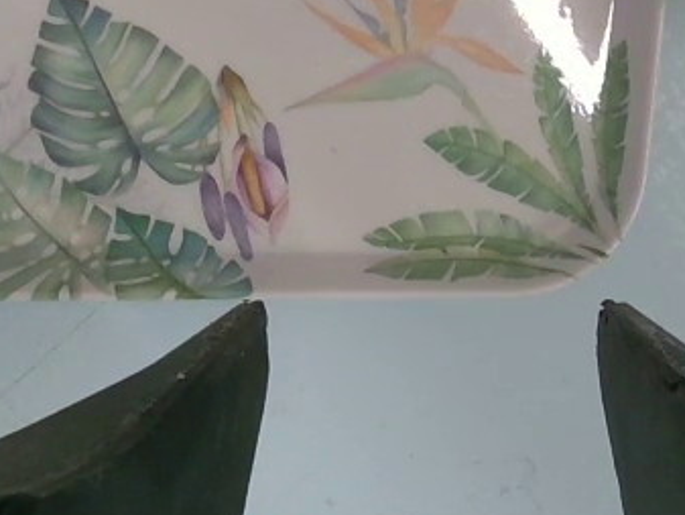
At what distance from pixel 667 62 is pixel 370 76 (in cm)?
10.9

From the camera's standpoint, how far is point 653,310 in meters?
0.297

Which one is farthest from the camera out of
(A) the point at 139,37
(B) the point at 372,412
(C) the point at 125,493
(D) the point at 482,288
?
(B) the point at 372,412

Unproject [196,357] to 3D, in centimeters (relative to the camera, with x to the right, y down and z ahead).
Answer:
(-2.1, 1.4, 11.8)

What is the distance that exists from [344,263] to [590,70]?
0.363 ft

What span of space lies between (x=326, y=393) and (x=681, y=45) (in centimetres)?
18.2

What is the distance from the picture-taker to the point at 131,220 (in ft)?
0.896

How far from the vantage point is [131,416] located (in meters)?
0.097

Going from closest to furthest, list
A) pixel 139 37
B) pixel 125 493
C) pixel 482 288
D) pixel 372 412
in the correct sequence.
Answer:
pixel 125 493 → pixel 139 37 → pixel 482 288 → pixel 372 412

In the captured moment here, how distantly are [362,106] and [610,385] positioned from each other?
0.157 m

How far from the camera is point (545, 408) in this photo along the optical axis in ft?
0.996

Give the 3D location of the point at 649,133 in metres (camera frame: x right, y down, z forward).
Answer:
(0.111, -0.045, 0.274)

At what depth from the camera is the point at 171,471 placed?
3.98 inches

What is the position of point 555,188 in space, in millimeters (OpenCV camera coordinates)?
(77, -25, 280)

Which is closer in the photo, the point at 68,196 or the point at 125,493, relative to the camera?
the point at 125,493

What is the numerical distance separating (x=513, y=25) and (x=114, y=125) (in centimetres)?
13.6

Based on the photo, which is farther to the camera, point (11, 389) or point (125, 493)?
point (11, 389)

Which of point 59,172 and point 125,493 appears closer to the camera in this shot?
point 125,493

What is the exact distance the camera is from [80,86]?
26.1 cm

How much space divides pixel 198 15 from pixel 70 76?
0.044 meters

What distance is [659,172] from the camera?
0.284 metres

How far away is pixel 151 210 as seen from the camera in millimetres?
272

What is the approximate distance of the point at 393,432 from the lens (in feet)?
0.991
